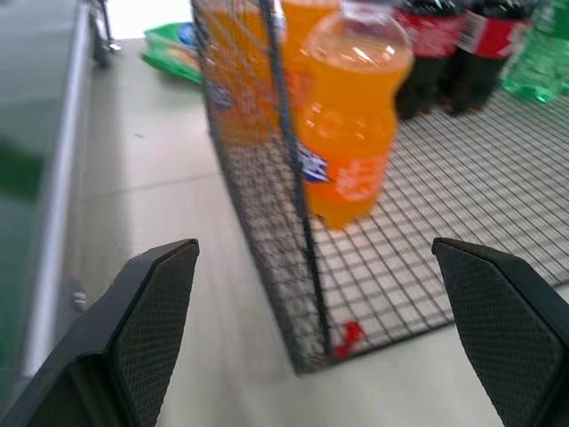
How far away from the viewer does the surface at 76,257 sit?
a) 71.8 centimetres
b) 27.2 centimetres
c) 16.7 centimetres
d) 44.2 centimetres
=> c) 16.7 centimetres
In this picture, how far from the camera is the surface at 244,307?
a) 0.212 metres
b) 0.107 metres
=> a) 0.212 metres
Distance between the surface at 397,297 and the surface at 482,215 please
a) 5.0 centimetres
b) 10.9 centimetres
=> b) 10.9 centimetres
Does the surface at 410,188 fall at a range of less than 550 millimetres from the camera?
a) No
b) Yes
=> b) Yes
